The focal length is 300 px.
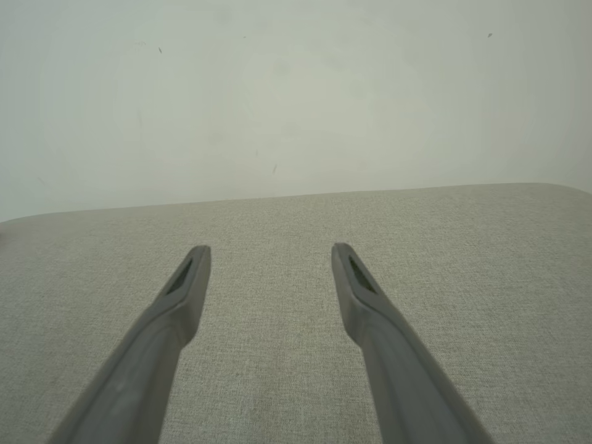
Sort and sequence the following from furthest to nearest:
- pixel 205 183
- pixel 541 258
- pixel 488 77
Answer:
pixel 205 183
pixel 488 77
pixel 541 258

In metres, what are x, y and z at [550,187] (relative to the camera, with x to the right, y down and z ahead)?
(0.367, -0.049, 0.448)

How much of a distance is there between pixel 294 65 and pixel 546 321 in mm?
529

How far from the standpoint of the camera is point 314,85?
57.6 centimetres

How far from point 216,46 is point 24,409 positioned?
590 mm

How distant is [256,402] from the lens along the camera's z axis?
186 mm

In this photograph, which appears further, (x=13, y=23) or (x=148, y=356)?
(x=13, y=23)

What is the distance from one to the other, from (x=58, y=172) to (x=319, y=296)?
2.540ft

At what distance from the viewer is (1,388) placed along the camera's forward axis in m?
0.21

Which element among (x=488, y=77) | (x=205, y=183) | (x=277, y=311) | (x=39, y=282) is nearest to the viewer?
(x=277, y=311)

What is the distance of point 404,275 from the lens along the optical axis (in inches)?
10.74

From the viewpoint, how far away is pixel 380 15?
1.717 feet

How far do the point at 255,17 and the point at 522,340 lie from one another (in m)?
0.59

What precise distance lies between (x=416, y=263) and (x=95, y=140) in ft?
2.34

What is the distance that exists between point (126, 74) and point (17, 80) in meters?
0.27

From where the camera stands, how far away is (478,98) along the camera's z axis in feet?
1.82

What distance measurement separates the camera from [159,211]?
478 millimetres

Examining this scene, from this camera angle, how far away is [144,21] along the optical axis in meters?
0.56

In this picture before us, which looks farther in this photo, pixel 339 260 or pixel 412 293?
pixel 412 293

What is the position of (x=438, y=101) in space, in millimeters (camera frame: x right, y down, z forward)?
(253, -214, 565)

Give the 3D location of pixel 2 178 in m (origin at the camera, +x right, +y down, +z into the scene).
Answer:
(-0.765, -0.116, 0.741)

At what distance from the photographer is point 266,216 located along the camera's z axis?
1.339ft

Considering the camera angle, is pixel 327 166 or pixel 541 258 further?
pixel 327 166
